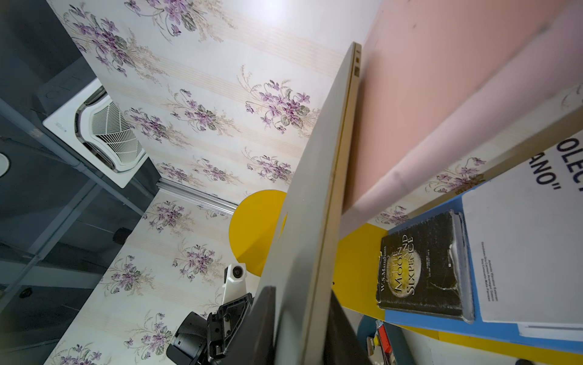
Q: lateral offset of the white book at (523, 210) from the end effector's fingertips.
Roughly 246 mm to the right.

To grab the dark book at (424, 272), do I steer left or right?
That's right.

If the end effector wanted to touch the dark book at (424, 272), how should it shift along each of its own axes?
Shift 227 mm to the right, 207 mm down and 193 mm forward.

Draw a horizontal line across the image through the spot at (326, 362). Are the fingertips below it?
No.

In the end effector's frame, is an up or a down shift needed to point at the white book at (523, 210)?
It's down.

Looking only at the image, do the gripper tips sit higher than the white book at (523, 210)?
No.

